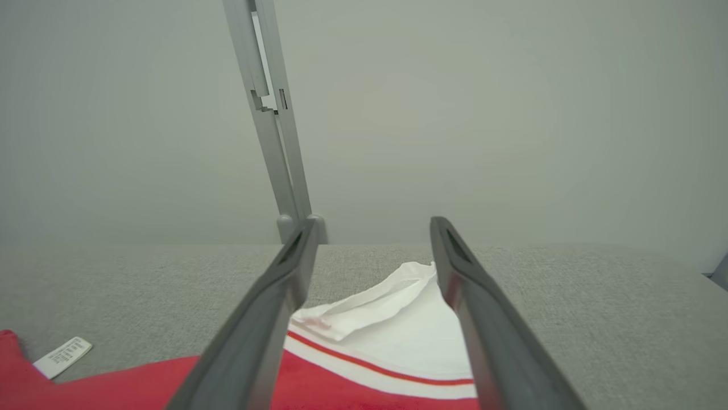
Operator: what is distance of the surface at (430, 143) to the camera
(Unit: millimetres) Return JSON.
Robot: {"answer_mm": 524}
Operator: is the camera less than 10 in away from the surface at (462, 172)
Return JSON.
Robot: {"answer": false}
